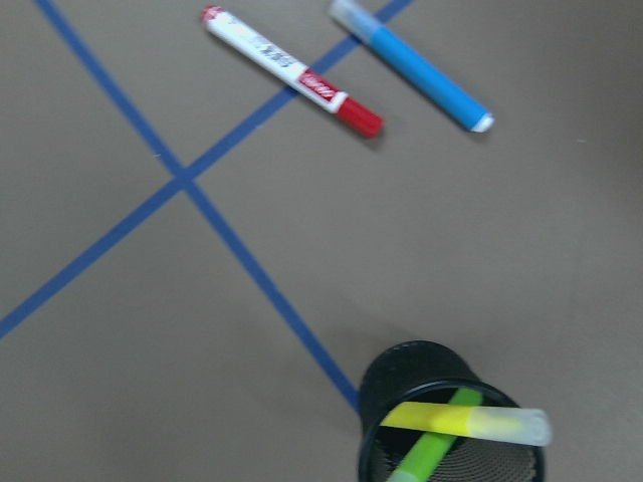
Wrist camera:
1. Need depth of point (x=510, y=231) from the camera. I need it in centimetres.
31.5
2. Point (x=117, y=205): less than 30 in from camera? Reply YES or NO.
YES
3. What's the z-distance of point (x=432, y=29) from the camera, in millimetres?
317
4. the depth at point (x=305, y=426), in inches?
12.7
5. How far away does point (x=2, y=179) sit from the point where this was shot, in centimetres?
33.0
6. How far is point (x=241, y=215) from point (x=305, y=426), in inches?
6.0
